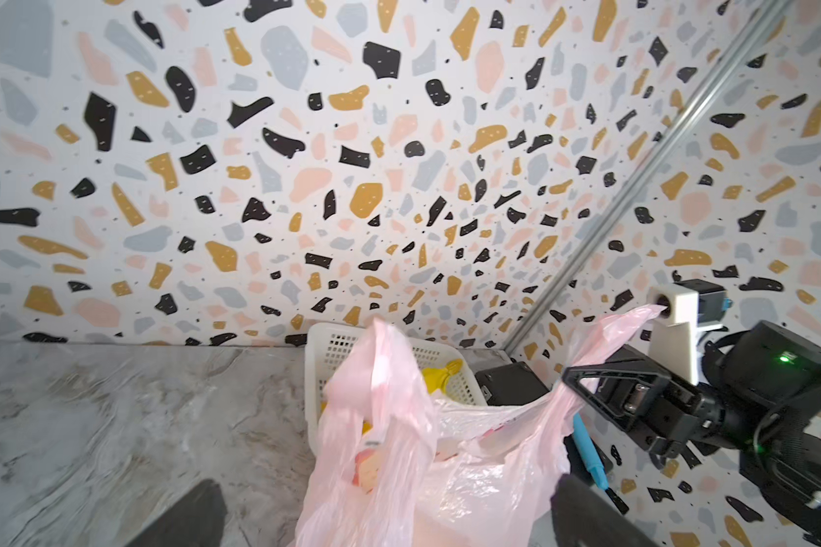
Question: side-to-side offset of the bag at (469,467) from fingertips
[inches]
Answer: right: 3.0 inches

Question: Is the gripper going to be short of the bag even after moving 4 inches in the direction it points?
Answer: yes

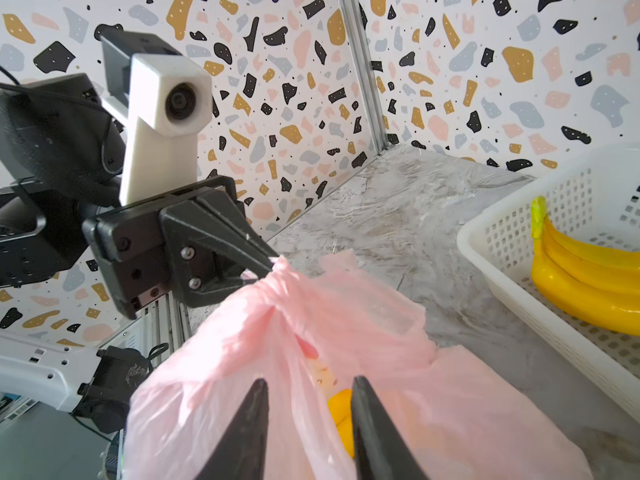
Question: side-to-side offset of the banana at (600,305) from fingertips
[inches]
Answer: right: 12.1 inches

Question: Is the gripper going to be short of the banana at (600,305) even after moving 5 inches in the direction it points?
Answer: yes

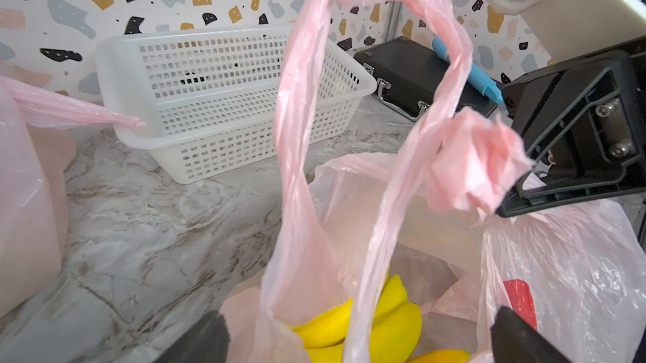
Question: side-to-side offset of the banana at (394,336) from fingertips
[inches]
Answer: right: 1.1 inches

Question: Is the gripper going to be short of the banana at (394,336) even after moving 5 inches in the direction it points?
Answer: no

